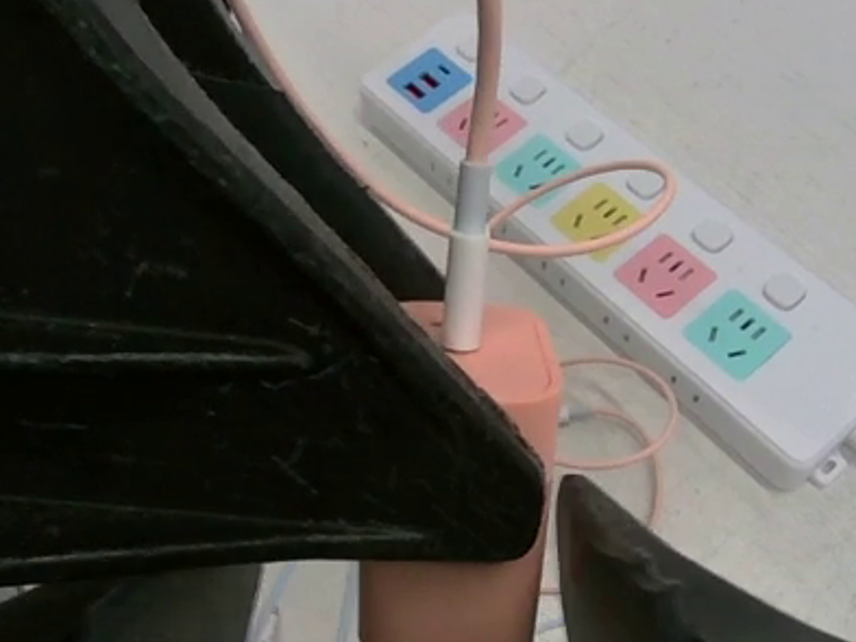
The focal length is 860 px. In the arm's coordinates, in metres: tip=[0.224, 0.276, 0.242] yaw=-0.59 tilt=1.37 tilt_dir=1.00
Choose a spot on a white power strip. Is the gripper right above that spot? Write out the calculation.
White power strip: at (780, 366)
Going straight down, the gripper lands at: (408, 495)
Offset right in the image ≈ 0.129 m
Offset up in the image ≈ 0.125 m
Image right, in the arm's axes = (cos(yaw), sin(yaw)) = (cos(-0.59), sin(-0.59)) = (0.831, -0.556)
Image up, in the arm's axes = (-sin(yaw), cos(yaw)) = (0.556, 0.831)
Move = offset right × image right + offset up × image up = 0.129 × (0.831, -0.556) + 0.125 × (0.556, 0.831) = (0.177, 0.032) m
Target = tip + move = (0.224, 0.276) + (0.177, 0.032) = (0.401, 0.308) m
Distance to move = √(0.177² + 0.032²) = 0.180 m
Lined up (within 0.02 m)? 0.180 ≥ 0.02, so no
